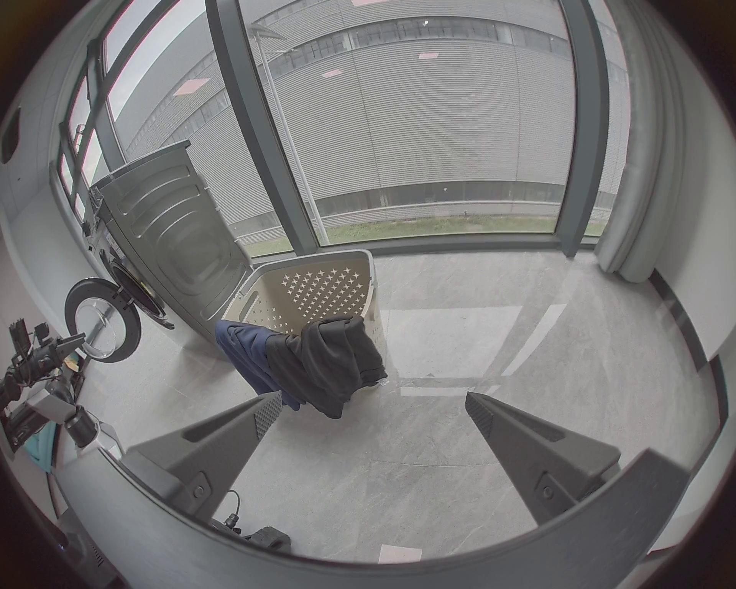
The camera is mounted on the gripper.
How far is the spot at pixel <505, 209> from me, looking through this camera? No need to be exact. 34in.
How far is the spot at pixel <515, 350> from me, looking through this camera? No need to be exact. 22in.
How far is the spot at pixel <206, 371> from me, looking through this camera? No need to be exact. 30in.
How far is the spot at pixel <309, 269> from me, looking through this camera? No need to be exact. 22in.
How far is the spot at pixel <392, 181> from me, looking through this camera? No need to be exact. 35in.
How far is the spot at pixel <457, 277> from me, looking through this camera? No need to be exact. 34in.
